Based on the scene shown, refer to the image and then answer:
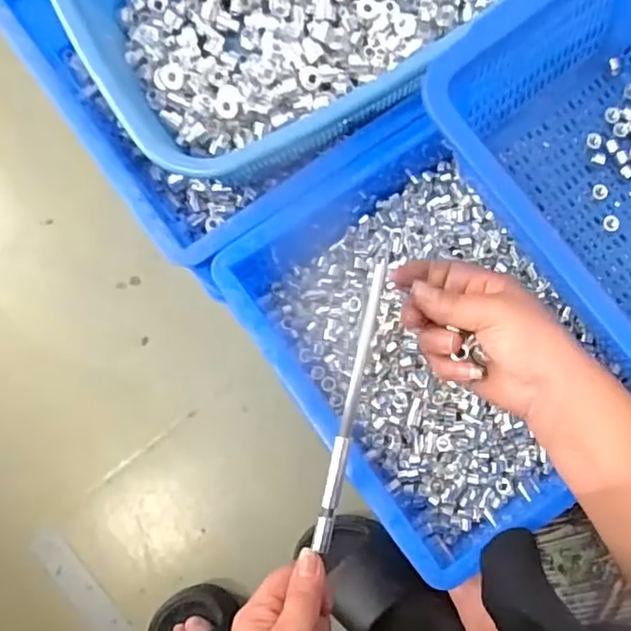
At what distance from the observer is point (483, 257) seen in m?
0.48

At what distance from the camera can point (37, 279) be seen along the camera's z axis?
34.60 inches

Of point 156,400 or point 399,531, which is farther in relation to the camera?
point 156,400

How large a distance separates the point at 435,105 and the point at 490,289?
11.9 centimetres

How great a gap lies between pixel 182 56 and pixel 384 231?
8.55 inches

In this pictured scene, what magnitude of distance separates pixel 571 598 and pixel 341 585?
0.799ft

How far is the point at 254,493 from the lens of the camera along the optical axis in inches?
29.78

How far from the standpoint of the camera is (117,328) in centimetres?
82.2

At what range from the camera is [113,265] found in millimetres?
852

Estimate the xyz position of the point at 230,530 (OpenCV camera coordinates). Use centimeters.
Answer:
(-10.6, 27.3, 74.6)

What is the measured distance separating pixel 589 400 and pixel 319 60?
34.8 centimetres

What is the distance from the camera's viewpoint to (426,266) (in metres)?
0.42

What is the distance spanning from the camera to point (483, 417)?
0.45 m

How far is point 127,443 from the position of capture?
78.0cm

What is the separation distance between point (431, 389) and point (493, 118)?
0.21 m

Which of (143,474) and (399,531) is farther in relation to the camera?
(143,474)

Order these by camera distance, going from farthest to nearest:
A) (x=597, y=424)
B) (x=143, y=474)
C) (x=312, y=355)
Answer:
(x=143, y=474), (x=312, y=355), (x=597, y=424)

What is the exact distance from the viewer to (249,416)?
30.37 inches

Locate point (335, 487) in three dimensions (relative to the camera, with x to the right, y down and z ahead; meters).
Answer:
(0.014, 0.116, 0.391)

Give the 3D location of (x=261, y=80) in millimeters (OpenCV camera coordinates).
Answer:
(-38, -183, 522)

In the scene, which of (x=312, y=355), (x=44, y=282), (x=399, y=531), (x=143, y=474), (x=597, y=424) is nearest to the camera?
(x=597, y=424)

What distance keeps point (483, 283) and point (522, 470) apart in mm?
162

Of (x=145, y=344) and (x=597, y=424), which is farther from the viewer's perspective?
(x=145, y=344)
